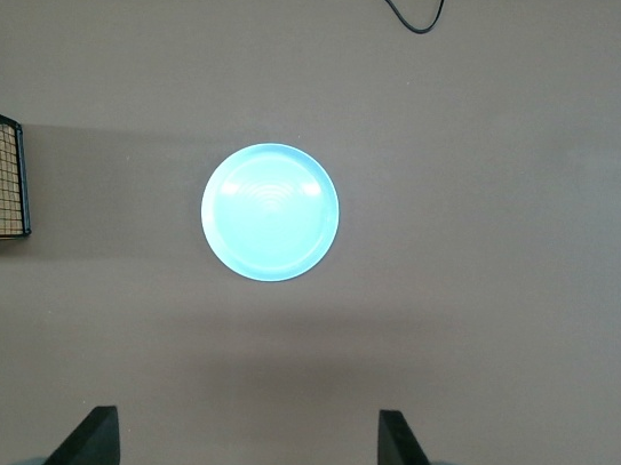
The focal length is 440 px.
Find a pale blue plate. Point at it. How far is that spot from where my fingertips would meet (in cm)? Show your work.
Where the fingertips would meet: pixel (252, 420), depth ≈ 16.4 cm
Pale blue plate: pixel (270, 211), depth ≈ 60.7 cm
Forward = object depth - fingertip depth = 60.7 - 16.4 = 44.3 cm
Right of the fingertips ≈ -0.5 cm
Down from the fingertips ≈ -12.6 cm
Total distance = sqrt(forward^2 + right^2 + down^2) = sqrt(44.3^2 + (-0.5)^2 + (-12.6)^2) = 46.1 cm
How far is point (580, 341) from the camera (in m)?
0.616
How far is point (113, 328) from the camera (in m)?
0.622
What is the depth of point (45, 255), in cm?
61.6
